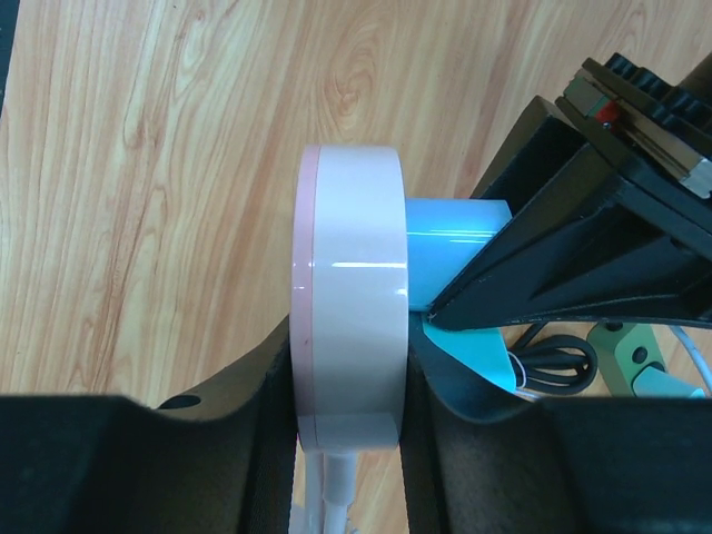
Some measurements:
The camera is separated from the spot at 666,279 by 5 inches.
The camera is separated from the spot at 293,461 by 5 inches.
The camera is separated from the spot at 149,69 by 9 inches.
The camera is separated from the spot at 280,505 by 4 inches.
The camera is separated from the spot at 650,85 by 5 inches.
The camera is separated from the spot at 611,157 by 4 inches.
